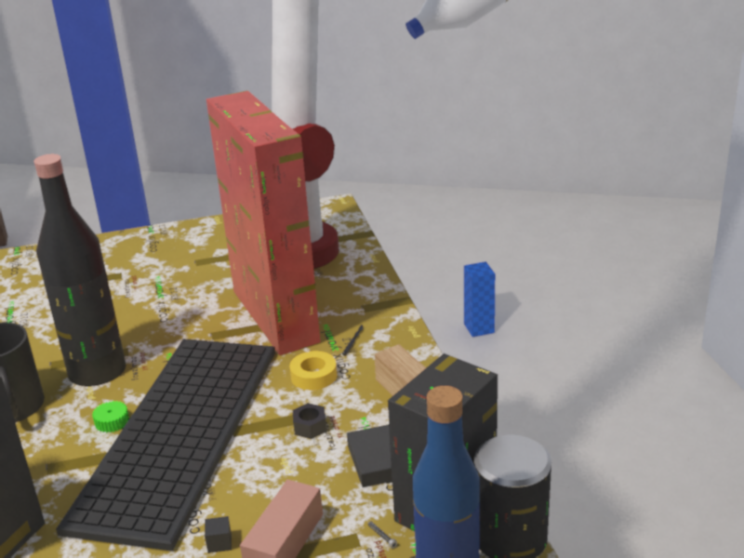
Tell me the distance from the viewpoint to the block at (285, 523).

roughly 1.00 m

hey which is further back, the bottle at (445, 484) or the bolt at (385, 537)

the bolt

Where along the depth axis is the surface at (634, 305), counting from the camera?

roughly 2.96 m

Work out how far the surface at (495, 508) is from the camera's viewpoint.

roughly 0.95 m

